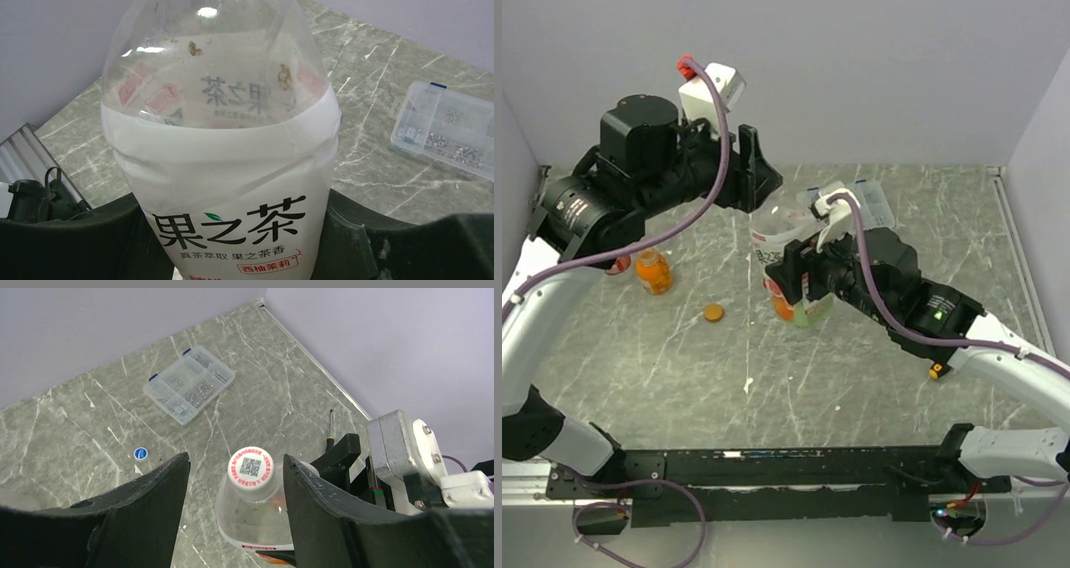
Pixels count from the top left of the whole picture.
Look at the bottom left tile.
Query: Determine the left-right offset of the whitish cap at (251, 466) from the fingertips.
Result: 0.9 cm to the right
